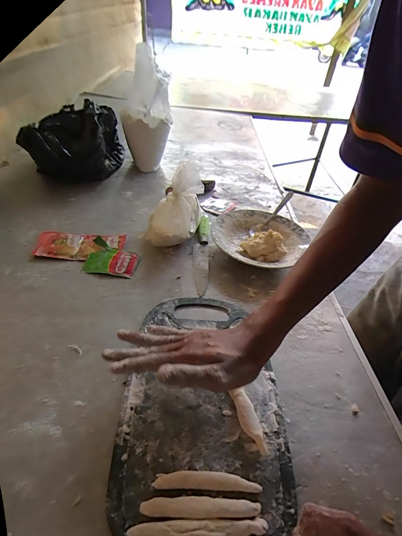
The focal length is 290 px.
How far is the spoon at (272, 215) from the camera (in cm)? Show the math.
Edges: (250, 236), (293, 193)
True size across the line of sight ≈ 14.0 cm
Size in the image = sqrt((293 - 250)^2 + (236 - 193)^2) = 61 px
Distance = focal length * true size / size in the image = 290 * 14.0 / 61 = 66.6 cm
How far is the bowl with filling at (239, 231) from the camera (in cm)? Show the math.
Edges: (212, 222), (305, 249)
True size across the line of sight ≈ 20.0 cm
Size in the image = sqrt((305 - 212)^2 + (249 - 222)^2) = 97 px
Distance = focal length * true size / size in the image = 290 * 20.0 / 97 = 59.8 cm
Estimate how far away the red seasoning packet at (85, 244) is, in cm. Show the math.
Edges: (36, 243), (124, 248)
True size across the line of sight ≈ 17.0 cm
Size in the image = sqrt((124 - 36)^2 + (248 - 243)^2) = 88 px
Distance = focal length * true size / size in the image = 290 * 17.0 / 88 = 56.0 cm
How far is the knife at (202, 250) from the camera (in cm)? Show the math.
Edges: (201, 215), (199, 297)
True size across the line of sight ≈ 16.5 cm
Size in the image = sqrt((201 - 199)^2 + (297 - 215)^2) = 82 px
Distance = focal length * true size / size in the image = 290 * 16.5 / 82 = 58.4 cm
